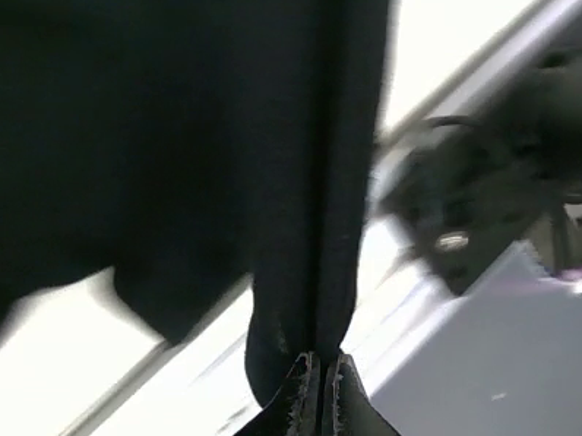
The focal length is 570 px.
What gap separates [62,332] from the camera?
0.219 m

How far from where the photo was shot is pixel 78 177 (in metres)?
0.203

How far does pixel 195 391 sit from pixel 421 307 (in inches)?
4.47

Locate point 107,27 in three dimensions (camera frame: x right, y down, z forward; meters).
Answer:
(-0.058, -0.061, 0.197)

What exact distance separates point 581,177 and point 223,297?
16.2 cm

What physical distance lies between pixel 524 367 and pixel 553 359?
2.3 cm

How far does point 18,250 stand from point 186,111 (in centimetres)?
7.3

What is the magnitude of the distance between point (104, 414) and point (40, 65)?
13.3cm

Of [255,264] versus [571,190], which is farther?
[571,190]

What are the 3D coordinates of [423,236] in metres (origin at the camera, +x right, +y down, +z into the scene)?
(0.061, 0.008, 0.256)

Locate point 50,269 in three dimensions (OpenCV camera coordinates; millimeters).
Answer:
(-82, 18, 207)

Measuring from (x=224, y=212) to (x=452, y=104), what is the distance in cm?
11.6

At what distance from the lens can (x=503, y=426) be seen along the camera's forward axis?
0.319 metres

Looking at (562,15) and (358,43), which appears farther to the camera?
(562,15)

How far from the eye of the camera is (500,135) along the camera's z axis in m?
0.252

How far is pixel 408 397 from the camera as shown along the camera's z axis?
0.936 feet

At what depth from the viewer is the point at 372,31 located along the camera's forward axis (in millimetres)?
223

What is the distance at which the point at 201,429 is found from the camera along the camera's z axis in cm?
24.8

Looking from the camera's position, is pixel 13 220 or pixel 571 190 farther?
pixel 571 190

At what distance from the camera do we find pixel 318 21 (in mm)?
214

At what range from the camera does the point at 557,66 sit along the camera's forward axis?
25.3 cm

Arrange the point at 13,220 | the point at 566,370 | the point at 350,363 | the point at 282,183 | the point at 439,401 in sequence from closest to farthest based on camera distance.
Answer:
1. the point at 350,363
2. the point at 13,220
3. the point at 282,183
4. the point at 439,401
5. the point at 566,370

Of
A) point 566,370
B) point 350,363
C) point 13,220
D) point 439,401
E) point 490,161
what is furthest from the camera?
point 566,370
